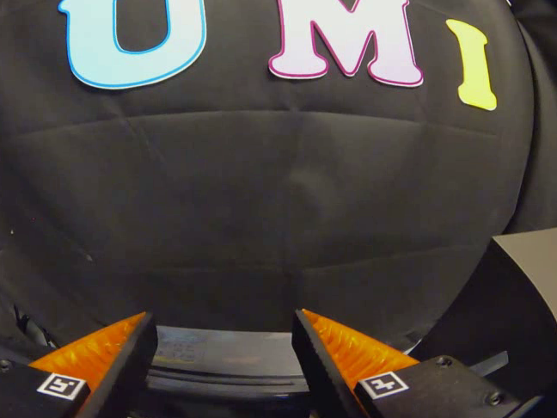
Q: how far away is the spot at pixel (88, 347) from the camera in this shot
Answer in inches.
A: 3.5 in from the camera.
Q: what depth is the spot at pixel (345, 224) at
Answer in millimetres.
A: Roughly 647 mm from the viewpoint.
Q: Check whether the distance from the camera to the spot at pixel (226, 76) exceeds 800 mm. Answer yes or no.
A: No.
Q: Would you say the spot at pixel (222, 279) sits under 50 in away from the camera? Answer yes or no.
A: Yes.
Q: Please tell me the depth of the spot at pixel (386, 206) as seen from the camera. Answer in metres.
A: Looks like 0.651 m.
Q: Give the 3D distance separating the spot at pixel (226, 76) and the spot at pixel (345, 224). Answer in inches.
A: approx 17.5 in
